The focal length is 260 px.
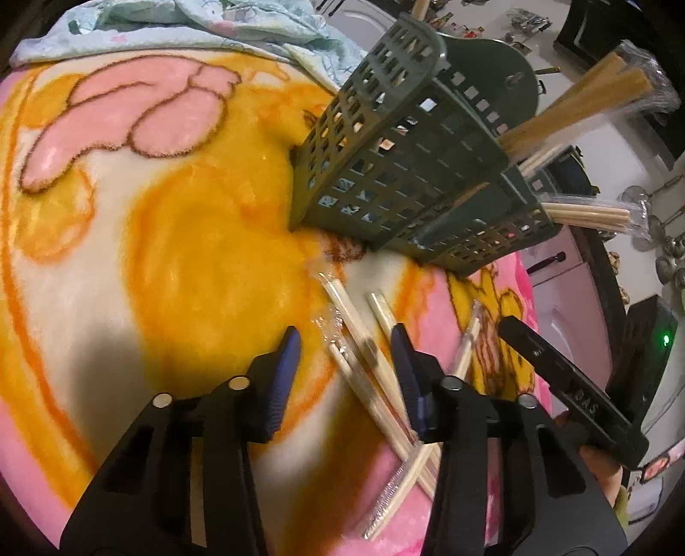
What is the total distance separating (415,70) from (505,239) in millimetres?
151

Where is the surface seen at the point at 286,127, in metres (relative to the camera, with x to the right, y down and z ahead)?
(-0.042, -0.109, 0.174)

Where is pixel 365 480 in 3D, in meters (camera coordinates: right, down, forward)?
(0.012, 0.108, 0.105)

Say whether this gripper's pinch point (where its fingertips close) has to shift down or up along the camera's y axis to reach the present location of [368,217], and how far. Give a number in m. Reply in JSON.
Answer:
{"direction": "up", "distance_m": 0.066}

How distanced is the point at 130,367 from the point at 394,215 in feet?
0.492

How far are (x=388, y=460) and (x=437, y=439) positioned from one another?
0.073m

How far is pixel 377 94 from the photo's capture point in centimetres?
9.3

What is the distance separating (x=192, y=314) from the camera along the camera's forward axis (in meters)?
0.095

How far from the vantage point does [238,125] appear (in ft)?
0.484

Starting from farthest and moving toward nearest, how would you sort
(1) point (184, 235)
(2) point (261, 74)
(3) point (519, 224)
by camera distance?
1. (2) point (261, 74)
2. (3) point (519, 224)
3. (1) point (184, 235)

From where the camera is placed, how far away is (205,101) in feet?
0.457

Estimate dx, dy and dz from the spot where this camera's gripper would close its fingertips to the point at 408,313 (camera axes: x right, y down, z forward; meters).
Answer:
(0.044, -0.007, 0.040)

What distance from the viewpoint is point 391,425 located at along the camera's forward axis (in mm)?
124

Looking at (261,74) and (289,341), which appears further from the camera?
(261,74)

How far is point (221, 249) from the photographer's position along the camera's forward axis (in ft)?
0.373

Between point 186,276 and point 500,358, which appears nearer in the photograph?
point 186,276

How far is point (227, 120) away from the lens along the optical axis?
5.67 inches

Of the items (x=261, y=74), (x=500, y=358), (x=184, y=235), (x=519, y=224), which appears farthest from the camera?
(x=500, y=358)

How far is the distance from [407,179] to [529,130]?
0.066m

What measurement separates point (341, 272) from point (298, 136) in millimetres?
111

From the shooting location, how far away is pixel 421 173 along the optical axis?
0.375 ft

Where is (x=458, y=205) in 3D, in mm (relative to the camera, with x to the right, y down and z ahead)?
(71, -41, 148)

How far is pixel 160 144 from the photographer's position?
0.361 feet

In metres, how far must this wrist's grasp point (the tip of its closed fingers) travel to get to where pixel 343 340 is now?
0.001

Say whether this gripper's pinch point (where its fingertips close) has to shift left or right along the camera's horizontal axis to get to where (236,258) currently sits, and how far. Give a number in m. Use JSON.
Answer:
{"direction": "left", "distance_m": 0.049}

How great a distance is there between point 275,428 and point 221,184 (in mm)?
119

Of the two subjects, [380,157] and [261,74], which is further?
[261,74]
